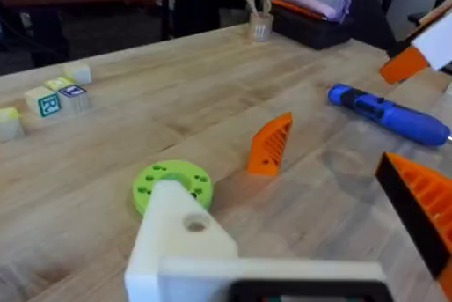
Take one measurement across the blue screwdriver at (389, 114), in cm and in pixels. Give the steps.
Physical size ≈ 4.4 cm
Endpoints: (385, 128), (394, 103)
Apparent size = √((394 − 385)² + (128 − 103)²) = 27 px
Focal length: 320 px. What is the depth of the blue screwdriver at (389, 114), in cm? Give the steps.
Depth = focal length × physical size ÷ apparent size = 320 × 4.4 ÷ 27 = 52.1 cm
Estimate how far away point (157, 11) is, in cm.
338.9
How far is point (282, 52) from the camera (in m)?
0.773
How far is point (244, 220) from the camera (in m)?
0.352
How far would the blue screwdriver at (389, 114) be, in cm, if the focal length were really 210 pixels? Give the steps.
Depth = focal length × physical size ÷ apparent size = 210 × 4.4 ÷ 27 = 34.2 cm
